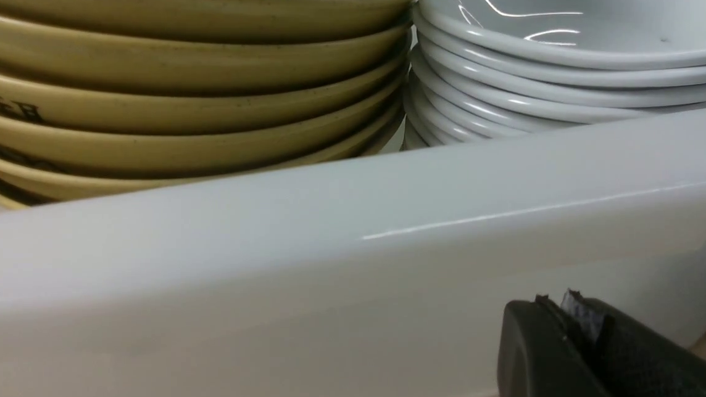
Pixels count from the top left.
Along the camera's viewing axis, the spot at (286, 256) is 11.0 cm out.
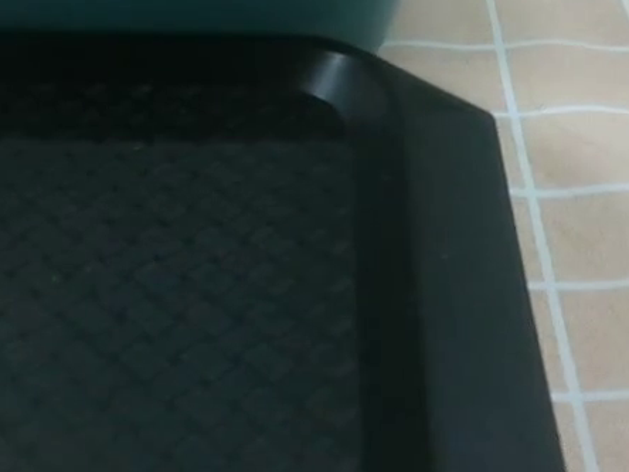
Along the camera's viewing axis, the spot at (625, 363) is 33.6 cm out.
